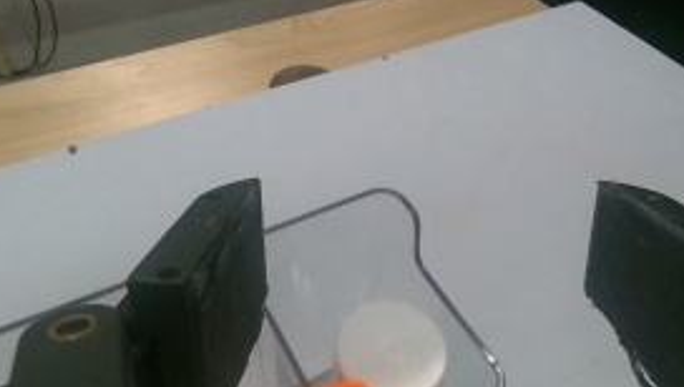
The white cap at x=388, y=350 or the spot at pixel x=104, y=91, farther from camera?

spot at pixel x=104, y=91

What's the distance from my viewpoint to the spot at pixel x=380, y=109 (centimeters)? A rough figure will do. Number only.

34

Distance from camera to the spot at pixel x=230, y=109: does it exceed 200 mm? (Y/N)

Y

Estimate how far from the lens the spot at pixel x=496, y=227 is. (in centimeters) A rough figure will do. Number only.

28

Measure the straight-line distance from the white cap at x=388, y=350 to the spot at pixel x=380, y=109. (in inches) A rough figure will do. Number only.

9

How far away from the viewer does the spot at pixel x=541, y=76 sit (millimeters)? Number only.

374

